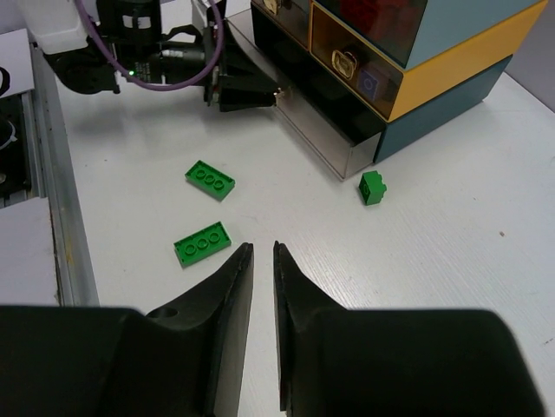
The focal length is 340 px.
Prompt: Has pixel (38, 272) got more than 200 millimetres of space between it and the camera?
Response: Yes.

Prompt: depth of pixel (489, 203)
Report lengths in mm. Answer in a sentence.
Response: The z-distance from the camera to pixel (489, 203) is 445 millimetres.

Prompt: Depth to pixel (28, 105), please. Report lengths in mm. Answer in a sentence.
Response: Pixel (28, 105) sits 562 millimetres from the camera.

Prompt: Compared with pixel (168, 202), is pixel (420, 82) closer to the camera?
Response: Yes.

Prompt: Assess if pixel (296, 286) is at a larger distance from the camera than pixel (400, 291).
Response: No.

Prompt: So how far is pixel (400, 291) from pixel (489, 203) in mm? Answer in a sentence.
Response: Pixel (400, 291) and pixel (489, 203) sit about 180 millimetres from each other.

